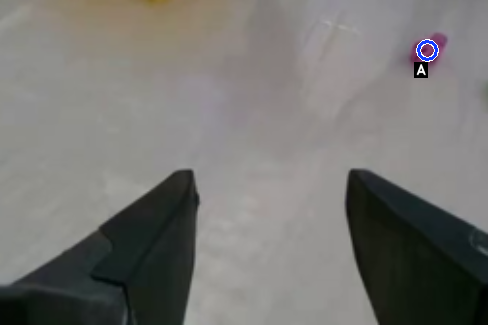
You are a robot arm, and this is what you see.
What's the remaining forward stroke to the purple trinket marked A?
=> about 9.5 inches
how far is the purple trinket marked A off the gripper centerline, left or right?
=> right 5.3 inches
